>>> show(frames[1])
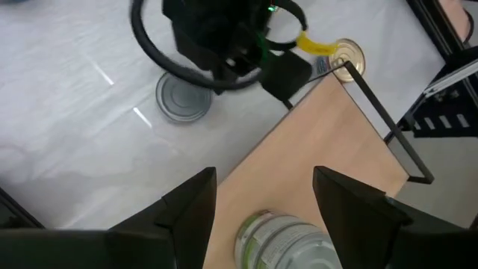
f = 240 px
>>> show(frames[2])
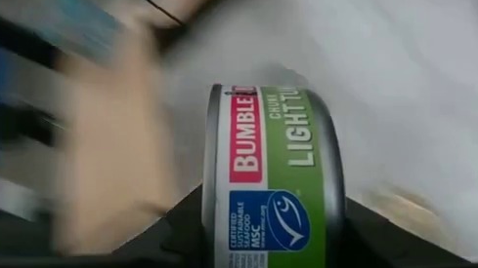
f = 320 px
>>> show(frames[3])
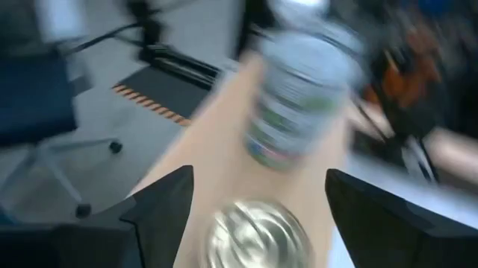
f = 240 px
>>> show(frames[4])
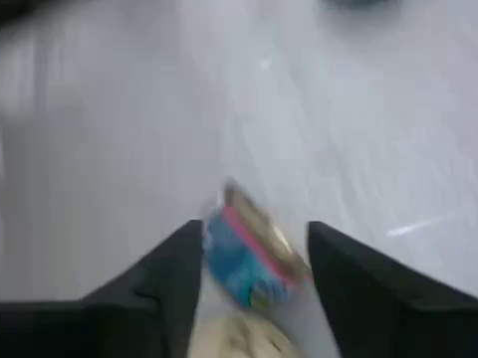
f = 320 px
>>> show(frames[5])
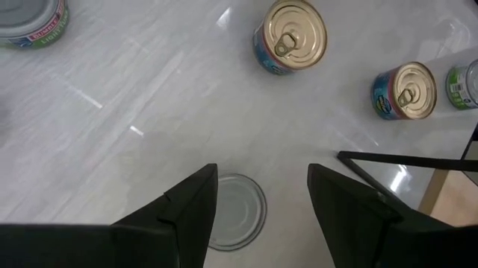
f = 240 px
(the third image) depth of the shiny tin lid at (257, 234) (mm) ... 179
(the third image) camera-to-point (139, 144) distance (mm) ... 1400
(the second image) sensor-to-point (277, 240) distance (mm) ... 71
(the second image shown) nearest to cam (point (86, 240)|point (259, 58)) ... point (86, 240)
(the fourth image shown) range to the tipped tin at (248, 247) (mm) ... 185
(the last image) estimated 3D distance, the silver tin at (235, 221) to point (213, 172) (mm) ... 187
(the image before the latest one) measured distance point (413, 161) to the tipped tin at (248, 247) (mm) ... 164
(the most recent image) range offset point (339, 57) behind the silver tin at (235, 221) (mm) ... 93
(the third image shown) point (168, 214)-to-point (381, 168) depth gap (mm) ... 427
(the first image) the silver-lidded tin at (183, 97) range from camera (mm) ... 370
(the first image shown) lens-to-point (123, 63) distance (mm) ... 377
